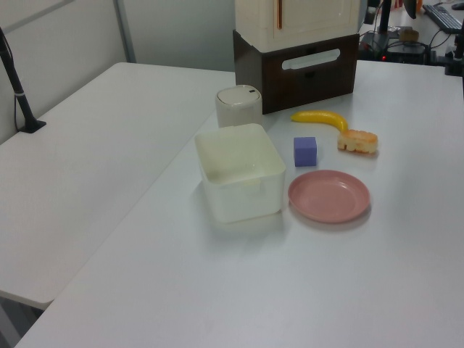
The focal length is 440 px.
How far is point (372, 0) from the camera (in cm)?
95.5
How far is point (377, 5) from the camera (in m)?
0.957
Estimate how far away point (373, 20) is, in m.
0.992
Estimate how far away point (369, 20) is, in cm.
98.8
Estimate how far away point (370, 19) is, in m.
0.988
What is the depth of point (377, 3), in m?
0.953
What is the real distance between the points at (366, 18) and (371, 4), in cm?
3.4
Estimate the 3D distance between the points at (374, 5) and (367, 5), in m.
0.019
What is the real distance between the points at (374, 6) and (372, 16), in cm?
2.3
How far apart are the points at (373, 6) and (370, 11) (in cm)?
1.6
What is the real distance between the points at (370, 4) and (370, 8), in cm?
1.5
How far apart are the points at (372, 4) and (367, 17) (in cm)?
3.3
